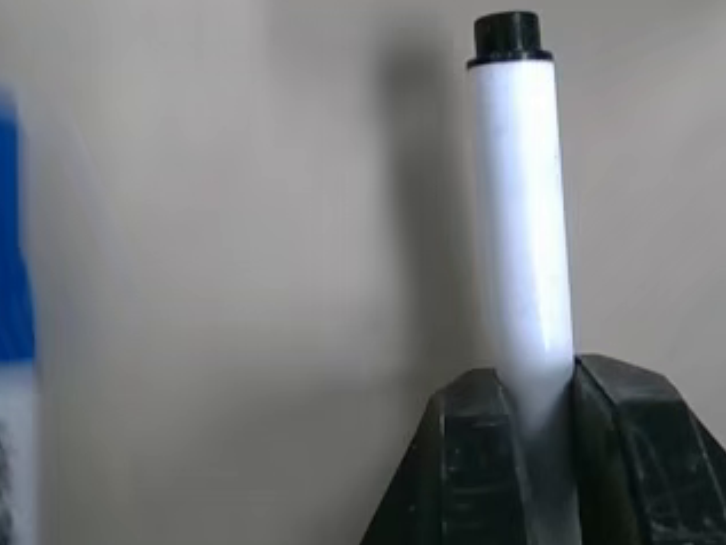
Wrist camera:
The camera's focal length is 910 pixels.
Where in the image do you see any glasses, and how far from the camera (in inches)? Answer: glasses not visible
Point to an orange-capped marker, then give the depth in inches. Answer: not in frame
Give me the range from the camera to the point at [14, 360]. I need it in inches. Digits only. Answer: 4.3
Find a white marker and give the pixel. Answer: [521, 204]
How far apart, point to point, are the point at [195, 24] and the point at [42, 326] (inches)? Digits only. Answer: 1.6
